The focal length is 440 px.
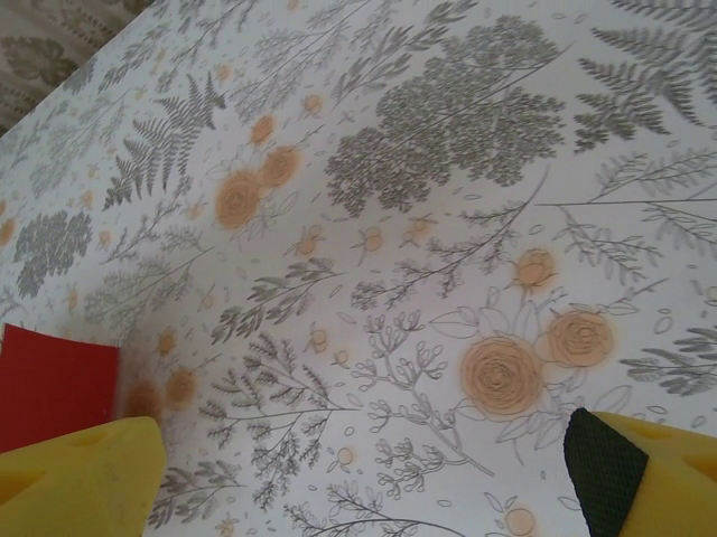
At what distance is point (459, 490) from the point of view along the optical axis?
8.39 inches

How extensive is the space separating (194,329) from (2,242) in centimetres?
32.5

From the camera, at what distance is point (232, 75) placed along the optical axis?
358 millimetres

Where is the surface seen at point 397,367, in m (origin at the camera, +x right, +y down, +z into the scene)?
(0.019, 0.055, 0.242)

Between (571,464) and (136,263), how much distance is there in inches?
14.17

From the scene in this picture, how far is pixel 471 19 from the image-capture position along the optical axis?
268mm

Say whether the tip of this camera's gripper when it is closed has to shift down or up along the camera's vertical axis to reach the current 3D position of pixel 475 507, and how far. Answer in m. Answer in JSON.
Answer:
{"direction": "down", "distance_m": 0.080}

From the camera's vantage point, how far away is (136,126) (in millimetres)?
406

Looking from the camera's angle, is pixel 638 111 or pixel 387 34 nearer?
pixel 638 111

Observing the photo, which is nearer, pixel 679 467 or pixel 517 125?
pixel 679 467

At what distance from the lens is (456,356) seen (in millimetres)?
228

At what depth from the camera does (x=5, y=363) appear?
0.259 meters

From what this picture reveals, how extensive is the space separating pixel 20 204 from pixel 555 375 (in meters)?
0.553

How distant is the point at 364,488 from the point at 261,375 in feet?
0.311

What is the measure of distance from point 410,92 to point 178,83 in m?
0.233

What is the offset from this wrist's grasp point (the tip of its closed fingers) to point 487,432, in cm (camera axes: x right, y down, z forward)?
(6.1, 4.5, 12.0)

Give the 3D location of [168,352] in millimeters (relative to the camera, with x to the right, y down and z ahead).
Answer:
(-143, 63, 323)

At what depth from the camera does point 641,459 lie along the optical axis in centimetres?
7.0

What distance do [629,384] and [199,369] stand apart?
0.851 ft

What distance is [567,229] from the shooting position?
217mm

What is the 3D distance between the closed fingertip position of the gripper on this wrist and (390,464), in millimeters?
155

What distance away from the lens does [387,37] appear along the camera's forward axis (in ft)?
0.964

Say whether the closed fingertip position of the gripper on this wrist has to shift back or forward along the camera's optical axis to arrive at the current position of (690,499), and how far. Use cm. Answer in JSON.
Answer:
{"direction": "back", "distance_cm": 3.3}

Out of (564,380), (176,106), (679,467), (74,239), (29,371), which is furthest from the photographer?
(74,239)

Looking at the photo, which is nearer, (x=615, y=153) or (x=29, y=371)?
(x=615, y=153)

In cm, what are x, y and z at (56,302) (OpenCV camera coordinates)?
(-28.5, 3.2, 40.4)

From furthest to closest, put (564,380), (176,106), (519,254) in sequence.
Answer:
(176,106) → (519,254) → (564,380)
